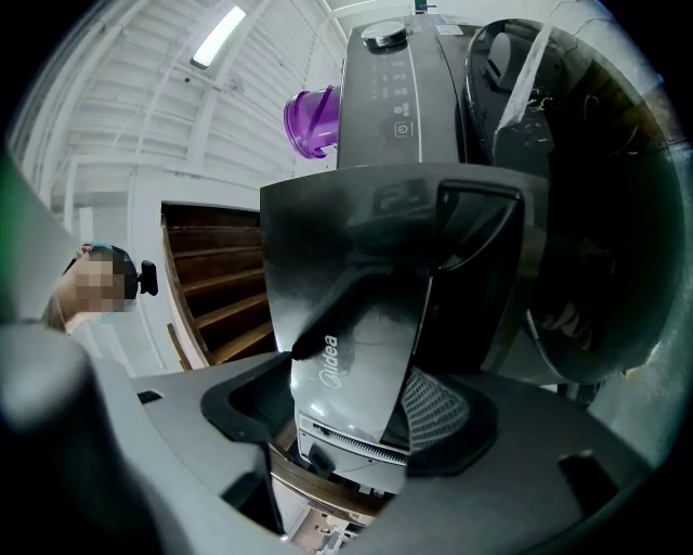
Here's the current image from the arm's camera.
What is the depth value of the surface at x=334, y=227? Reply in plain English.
Somewhere near 63 mm.
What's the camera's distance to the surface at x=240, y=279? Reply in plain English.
1304 mm, roughly.
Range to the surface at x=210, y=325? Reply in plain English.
Somewhere near 928 mm.
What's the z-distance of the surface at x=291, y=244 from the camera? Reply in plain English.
About 73 mm.
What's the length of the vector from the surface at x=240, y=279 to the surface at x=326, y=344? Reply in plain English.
1544 mm or so.
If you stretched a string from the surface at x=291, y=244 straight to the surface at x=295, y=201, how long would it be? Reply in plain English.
Just about 20 mm.
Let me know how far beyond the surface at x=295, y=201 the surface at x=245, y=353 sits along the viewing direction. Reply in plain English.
That's about 989 mm.
